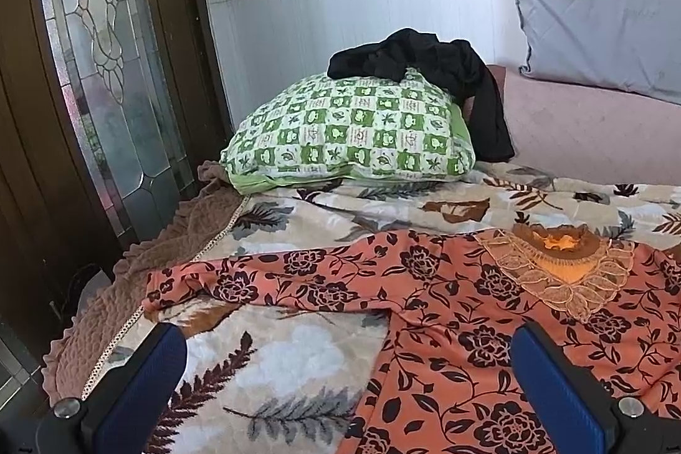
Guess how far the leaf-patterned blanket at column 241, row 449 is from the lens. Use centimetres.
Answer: 35 cm
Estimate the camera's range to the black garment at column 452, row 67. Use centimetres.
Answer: 79 cm
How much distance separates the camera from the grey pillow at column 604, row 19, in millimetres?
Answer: 656 mm
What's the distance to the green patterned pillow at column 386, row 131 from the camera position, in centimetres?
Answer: 72 cm
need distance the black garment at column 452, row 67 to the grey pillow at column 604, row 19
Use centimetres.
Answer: 41 cm
